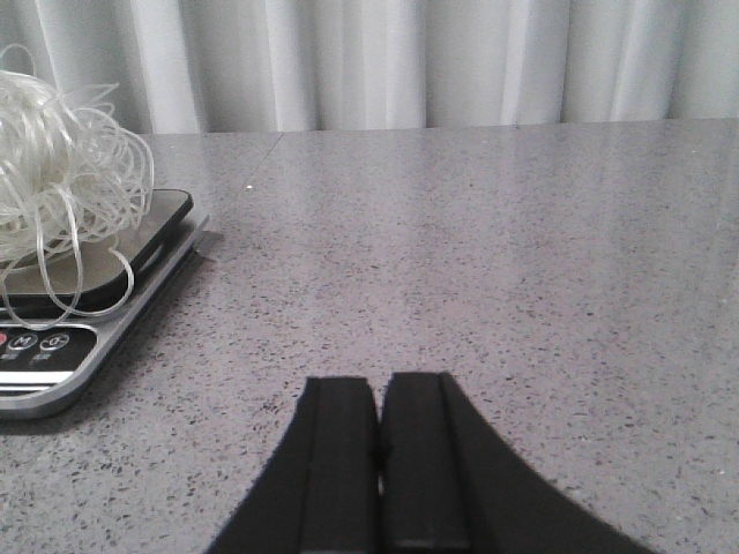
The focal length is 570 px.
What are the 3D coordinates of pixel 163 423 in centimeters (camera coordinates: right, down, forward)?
(-8.4, 6.6, 23.6)

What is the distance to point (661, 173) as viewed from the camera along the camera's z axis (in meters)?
0.49

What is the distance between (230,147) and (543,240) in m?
0.38

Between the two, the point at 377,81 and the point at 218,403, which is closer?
the point at 218,403

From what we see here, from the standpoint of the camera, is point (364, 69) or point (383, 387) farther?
point (364, 69)

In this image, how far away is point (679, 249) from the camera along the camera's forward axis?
1.183 ft

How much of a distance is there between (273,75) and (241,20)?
73 millimetres

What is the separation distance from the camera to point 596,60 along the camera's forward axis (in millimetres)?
648

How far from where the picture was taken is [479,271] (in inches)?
13.54

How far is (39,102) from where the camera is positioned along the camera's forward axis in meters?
0.28

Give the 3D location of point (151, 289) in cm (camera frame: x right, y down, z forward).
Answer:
(-11.2, 1.3, 29.9)

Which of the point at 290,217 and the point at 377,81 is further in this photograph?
the point at 377,81

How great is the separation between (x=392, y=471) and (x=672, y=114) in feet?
2.37

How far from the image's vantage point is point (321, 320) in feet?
0.99

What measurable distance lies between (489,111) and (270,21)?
27.3 centimetres

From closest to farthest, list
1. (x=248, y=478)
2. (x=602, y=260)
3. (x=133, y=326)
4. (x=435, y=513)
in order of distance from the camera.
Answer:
(x=435, y=513), (x=248, y=478), (x=133, y=326), (x=602, y=260)

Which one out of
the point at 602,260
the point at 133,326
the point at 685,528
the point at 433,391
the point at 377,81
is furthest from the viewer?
the point at 377,81

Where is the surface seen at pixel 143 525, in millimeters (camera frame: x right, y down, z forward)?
(-75, 88, 193)

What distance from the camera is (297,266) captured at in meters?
0.36

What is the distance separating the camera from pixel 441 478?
8.0 cm

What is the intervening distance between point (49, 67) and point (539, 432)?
74.5cm

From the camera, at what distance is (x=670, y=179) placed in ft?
1.56

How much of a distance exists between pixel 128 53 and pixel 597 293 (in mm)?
631
